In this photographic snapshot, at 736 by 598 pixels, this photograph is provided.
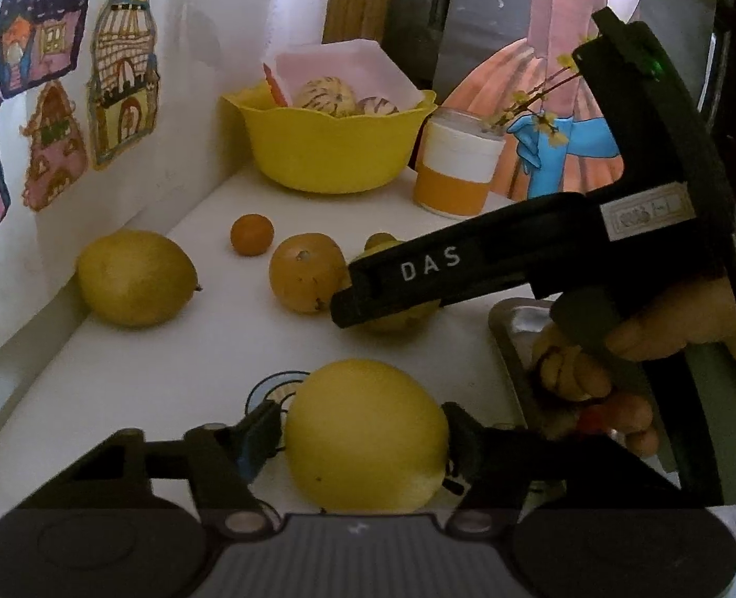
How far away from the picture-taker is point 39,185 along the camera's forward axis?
120 millimetres

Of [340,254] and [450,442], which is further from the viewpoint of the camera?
[340,254]

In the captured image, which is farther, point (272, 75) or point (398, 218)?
point (398, 218)

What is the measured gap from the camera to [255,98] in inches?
14.55

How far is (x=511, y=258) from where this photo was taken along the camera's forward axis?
0.114 m

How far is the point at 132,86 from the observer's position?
175 millimetres

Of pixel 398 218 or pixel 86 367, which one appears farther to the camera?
pixel 398 218

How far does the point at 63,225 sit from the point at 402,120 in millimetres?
270

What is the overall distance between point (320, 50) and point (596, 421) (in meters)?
0.385

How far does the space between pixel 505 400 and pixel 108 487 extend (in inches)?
7.31

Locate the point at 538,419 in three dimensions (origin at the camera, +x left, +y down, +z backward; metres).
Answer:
(-0.085, 0.059, -0.173)

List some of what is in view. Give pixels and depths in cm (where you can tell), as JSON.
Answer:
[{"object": "white table", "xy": [157, 370], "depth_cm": 16.9}, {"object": "pear", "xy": [392, 321]}, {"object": "large round yellow citrus", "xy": [367, 433], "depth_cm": 11.0}, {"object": "metal tray", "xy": [505, 329], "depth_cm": 22.9}]

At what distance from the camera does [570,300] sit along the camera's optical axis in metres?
0.147

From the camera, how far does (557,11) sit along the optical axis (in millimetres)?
501

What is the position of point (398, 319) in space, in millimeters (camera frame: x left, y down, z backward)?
(-16, 11, -201)

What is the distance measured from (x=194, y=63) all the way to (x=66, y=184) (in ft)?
0.569

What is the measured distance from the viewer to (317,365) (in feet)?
0.639

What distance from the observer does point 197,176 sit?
314mm
